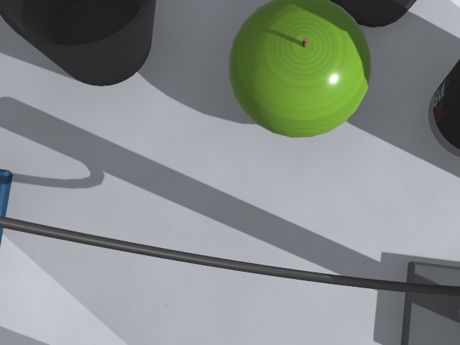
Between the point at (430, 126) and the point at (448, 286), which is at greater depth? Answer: the point at (430, 126)
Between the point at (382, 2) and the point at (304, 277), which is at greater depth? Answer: the point at (382, 2)
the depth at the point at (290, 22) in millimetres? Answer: 507 mm
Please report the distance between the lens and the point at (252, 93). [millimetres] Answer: 515 mm
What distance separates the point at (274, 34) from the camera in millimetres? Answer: 506 mm
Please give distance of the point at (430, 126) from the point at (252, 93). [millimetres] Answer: 125 mm
